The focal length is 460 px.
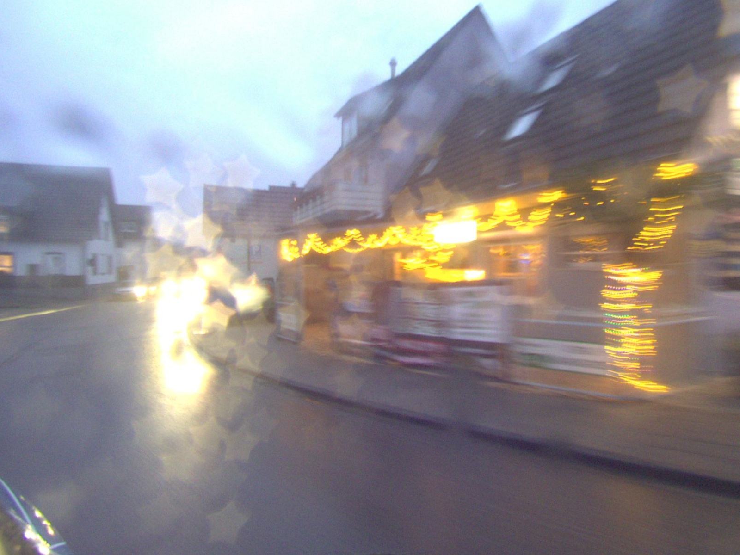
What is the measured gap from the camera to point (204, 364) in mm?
19742

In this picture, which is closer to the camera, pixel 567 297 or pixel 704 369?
pixel 704 369

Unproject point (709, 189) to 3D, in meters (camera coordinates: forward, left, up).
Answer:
(4.83, -3.64, 0.92)

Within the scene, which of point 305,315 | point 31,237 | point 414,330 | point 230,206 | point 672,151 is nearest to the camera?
point 672,151

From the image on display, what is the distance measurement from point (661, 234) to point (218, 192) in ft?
65.7

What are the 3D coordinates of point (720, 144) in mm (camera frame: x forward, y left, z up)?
(5639, -4396, 1615)

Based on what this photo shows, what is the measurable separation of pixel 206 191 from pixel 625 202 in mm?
19991

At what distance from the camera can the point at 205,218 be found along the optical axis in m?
20.7

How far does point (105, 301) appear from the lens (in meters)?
38.1

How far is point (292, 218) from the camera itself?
72.9ft

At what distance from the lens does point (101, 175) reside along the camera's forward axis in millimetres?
38362

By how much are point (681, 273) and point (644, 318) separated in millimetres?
1226

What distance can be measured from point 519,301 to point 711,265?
2392 mm

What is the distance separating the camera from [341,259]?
48.4 feet

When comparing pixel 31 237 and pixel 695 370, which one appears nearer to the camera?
pixel 695 370

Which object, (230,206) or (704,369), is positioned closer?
(704,369)

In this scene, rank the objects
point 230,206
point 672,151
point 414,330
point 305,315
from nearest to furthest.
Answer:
1. point 672,151
2. point 414,330
3. point 305,315
4. point 230,206

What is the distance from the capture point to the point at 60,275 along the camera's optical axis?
33.9 meters

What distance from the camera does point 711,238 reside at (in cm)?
566

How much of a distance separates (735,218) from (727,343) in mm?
1750

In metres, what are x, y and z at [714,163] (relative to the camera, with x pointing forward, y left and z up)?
(5.64, -4.33, 1.39)

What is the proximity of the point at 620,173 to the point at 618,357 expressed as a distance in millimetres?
2275

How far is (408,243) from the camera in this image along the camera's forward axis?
45.2 ft
